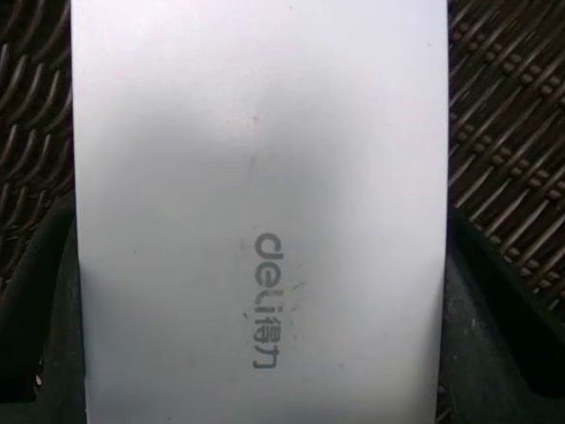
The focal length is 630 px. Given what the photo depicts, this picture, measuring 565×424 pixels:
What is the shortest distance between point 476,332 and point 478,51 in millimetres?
115

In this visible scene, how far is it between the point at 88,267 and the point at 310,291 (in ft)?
0.131

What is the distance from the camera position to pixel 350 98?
11.0cm

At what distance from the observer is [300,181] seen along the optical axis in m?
0.110

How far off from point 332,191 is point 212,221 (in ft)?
0.070

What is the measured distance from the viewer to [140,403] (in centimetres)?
11.3

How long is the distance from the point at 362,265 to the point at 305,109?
1.15 inches

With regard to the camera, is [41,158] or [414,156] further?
[41,158]

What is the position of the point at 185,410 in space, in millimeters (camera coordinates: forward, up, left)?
(114, -37, 18)

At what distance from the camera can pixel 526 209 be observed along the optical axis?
0.186m

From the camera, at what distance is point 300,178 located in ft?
0.362

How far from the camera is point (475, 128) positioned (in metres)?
0.192

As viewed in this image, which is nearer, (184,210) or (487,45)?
(184,210)

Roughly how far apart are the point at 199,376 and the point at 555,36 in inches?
5.52

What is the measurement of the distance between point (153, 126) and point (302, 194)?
28 mm

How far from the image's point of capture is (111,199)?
0.108 metres

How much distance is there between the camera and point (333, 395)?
0.115m

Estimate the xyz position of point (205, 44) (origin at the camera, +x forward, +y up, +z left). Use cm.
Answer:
(10.7, 2.9, 1.3)

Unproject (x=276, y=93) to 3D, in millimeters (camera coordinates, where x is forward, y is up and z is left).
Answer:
(109, 20, 1)

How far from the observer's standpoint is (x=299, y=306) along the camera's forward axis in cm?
11.3
